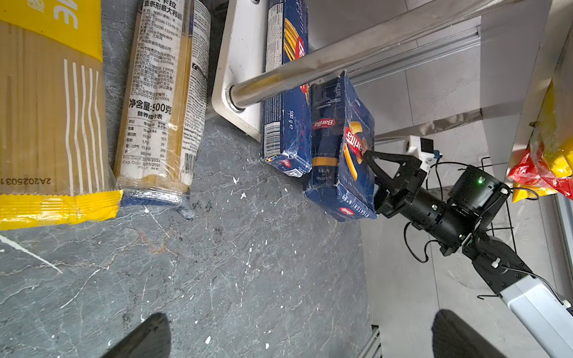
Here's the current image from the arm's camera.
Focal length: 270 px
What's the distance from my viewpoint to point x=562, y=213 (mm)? Looks like 565mm.
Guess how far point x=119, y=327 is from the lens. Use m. About 0.241m from the camera.
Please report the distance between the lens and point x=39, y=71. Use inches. It's about 7.7in away.
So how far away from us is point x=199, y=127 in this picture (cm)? Depth: 30.0cm.
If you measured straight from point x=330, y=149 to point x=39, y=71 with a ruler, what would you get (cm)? roughly 29.5cm
